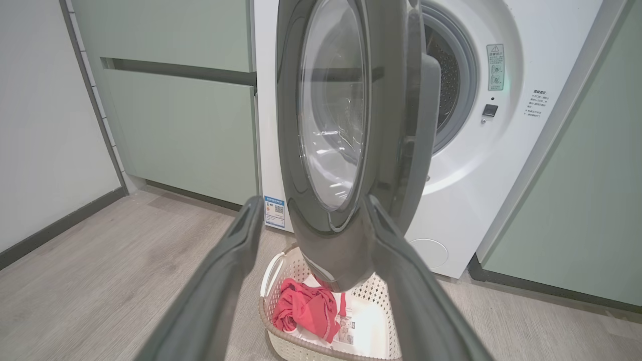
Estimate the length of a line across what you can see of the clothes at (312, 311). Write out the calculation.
True size: about 11.9 cm
Edge pixels: (278, 301), (335, 318)
Apparent size = sqrt((335 - 278)^2 + (318 - 301)^2) = 59 px
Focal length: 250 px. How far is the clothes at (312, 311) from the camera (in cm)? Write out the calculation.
Depth = focal length * true size / apparent size = 250 * 11.9 / 59 = 50.4 cm
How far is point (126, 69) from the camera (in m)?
0.71
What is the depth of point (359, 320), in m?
0.58
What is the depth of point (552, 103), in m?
0.42
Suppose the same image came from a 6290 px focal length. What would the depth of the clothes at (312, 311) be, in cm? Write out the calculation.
Depth = focal length * true size / apparent size = 6290 * 11.9 / 59 = 1268.7 cm
